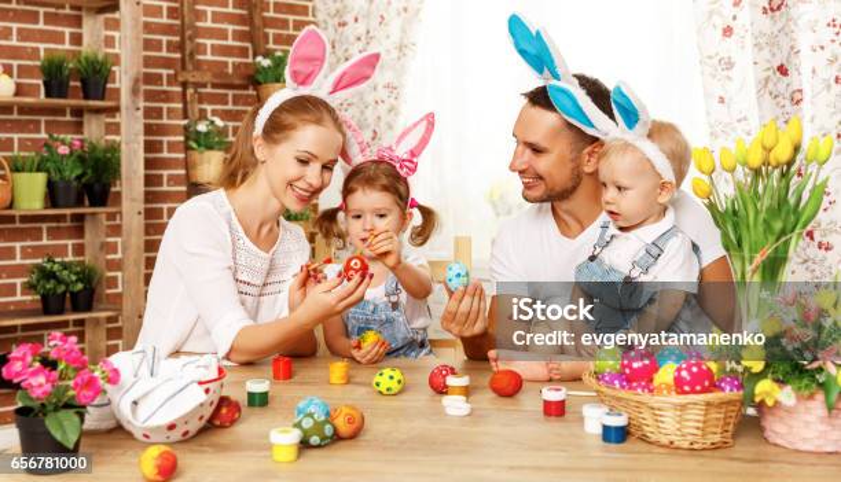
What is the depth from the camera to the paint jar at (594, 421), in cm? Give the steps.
Opposite edges: (595, 403), (595, 435)
True size across the line of sight ~ 5.4 cm
Size in pixels = 435 - 403 = 32 px
Focal length ~ 940 px
Depth = focal length * true size / size in pixels = 940 * 5.4 / 32 = 158.6 cm
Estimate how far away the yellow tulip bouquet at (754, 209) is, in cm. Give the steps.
Opposite edges: (769, 120), (768, 281)
True size across the line of sight ~ 29.8 cm
Size in pixels = sqrt((769 - 768)**2 + (281 - 120)**2) = 161 px
Depth = focal length * true size / size in pixels = 940 * 29.8 / 161 = 174.0 cm
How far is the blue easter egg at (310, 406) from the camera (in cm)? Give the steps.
Opposite edges: (295, 408), (330, 408)
True size across the line of sight ~ 5.9 cm
Size in pixels = 330 - 295 = 35 px
Depth = focal length * true size / size in pixels = 940 * 5.9 / 35 = 158.5 cm
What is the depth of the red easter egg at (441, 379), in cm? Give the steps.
Opposite edges: (450, 365), (435, 393)
True size across the line of sight ~ 6.4 cm
Size in pixels = sqrt((450 - 435)**2 + (393 - 365)**2) = 32 px
Depth = focal length * true size / size in pixels = 940 * 6.4 / 32 = 188.0 cm
